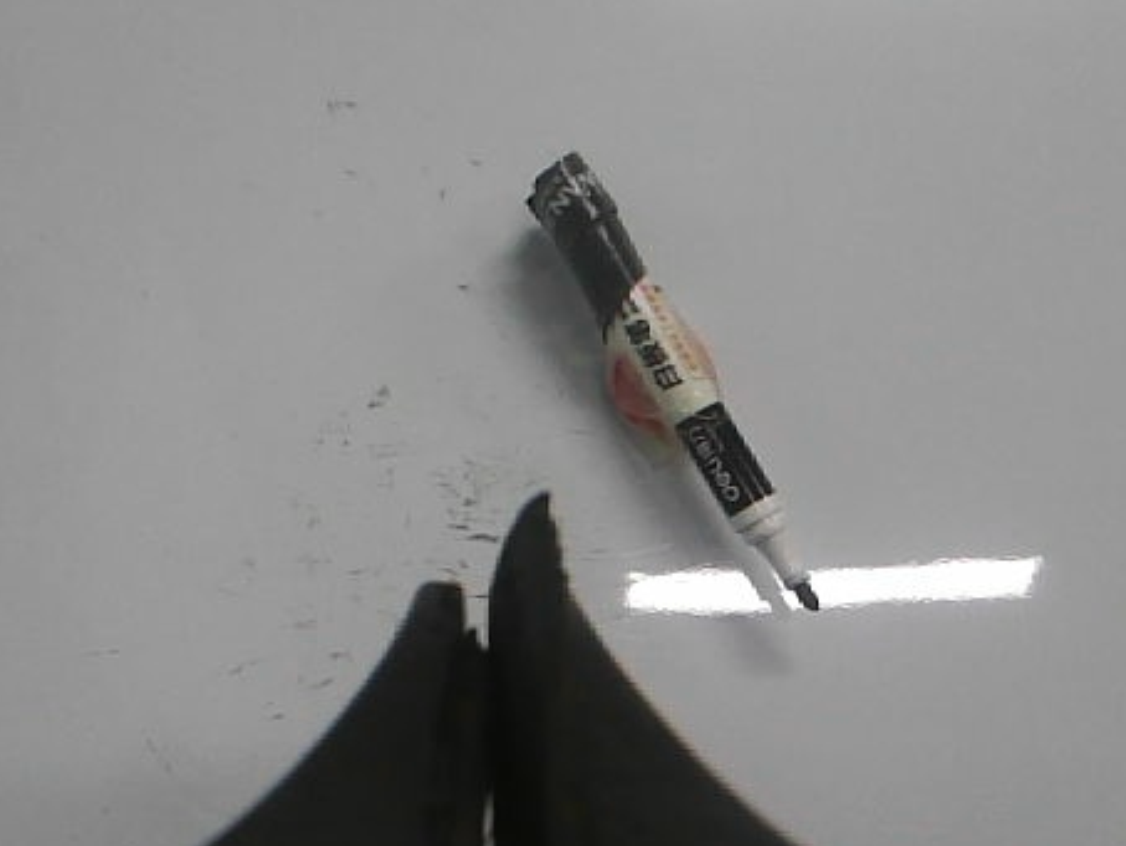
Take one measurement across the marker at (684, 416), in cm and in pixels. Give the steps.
Real size ≈ 13.7 cm
Edges: (536, 177), (802, 605)
Apparent size = √((802 − 536)² + (605 − 177)²) = 504 px
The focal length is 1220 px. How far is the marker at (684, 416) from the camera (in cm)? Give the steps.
Distance = focal length × real size / apparent size = 1220 × 13.7 / 504 = 33.2 cm
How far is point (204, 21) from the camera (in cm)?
37.7
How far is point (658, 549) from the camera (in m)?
0.339
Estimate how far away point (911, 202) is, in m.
0.358
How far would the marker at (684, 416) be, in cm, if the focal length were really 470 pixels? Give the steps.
Distance = focal length × real size / apparent size = 470 × 13.7 / 504 = 12.8 cm
